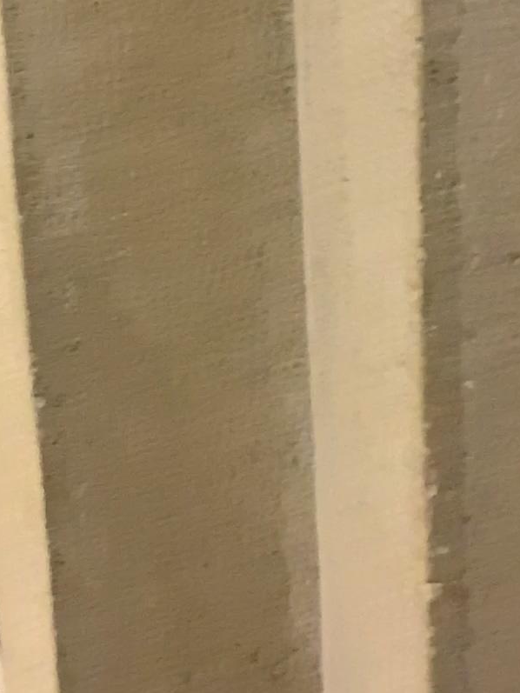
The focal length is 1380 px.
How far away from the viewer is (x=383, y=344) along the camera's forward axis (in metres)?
0.80

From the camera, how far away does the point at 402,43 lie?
0.70 metres

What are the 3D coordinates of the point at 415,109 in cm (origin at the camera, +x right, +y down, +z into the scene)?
(8, -12, 70)

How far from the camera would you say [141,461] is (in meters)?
0.91

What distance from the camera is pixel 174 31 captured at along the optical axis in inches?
32.4

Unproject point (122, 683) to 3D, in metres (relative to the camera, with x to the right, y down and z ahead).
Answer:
(-0.09, 0.22, 0.96)

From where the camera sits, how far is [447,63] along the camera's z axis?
0.69m

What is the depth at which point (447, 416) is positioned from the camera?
759mm

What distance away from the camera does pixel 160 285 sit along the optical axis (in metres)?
0.87

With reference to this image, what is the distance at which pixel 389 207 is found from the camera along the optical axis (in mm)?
760

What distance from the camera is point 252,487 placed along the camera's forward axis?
0.94 meters
